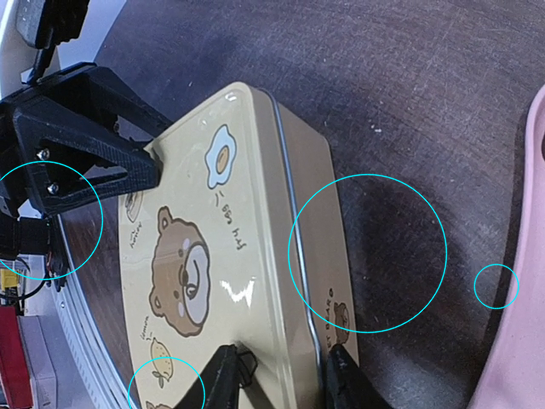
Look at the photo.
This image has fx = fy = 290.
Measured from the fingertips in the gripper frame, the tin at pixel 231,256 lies 0.02 m left, 0.03 m up and 0.02 m forward.
